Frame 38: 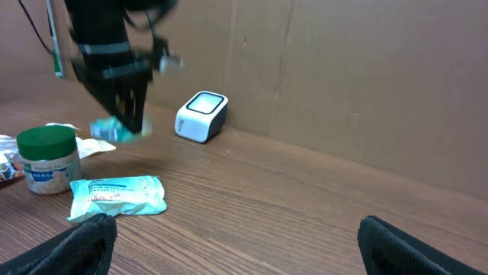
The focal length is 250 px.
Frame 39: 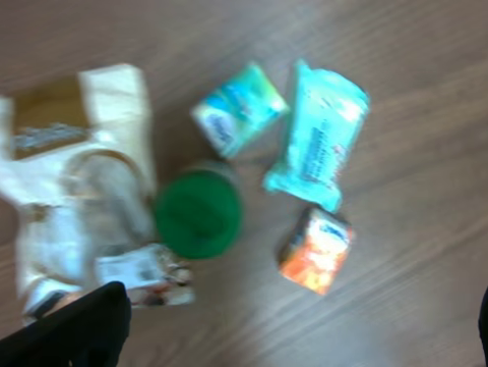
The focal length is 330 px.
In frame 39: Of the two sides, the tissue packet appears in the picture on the right.
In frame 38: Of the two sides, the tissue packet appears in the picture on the left.
